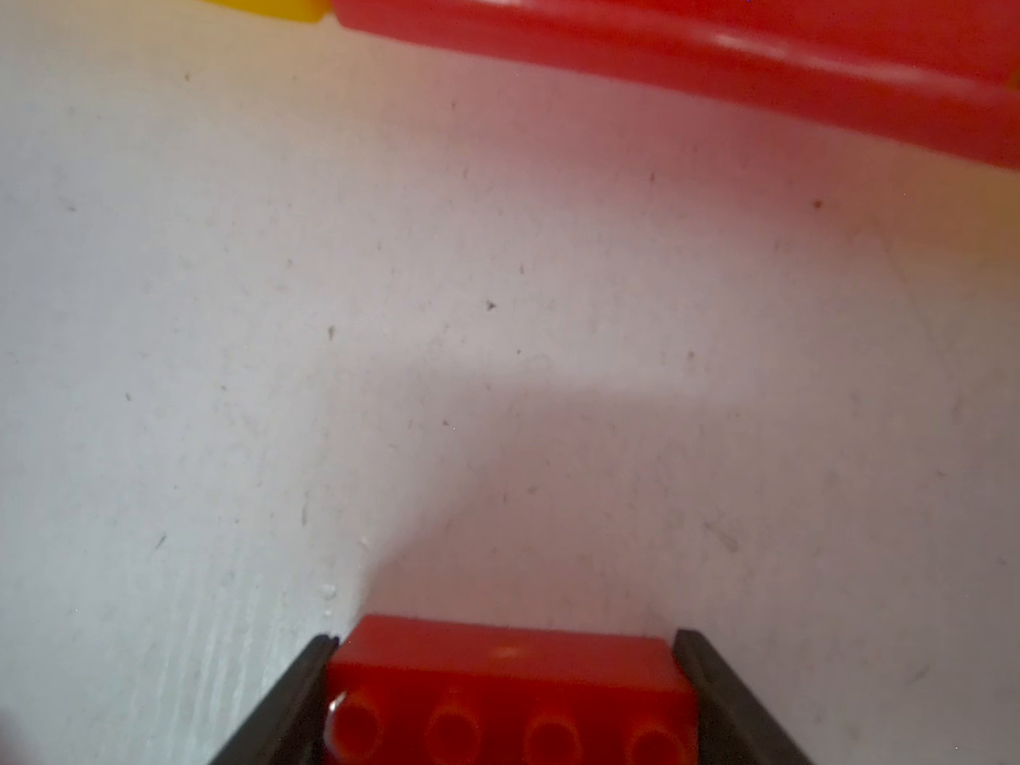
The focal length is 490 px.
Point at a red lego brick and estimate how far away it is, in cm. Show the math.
Pixel: (519, 709)
Endpoints: (325, 717), (696, 717)
Apparent size = 696 - 325 = 371 px
Physical size: about 5.9 cm
Depth = focal length * physical size / apparent size = 490 * 5.9 / 371 = 7.8 cm
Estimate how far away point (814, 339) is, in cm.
10.0
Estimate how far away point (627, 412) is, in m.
0.103
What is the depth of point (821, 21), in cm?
6.9
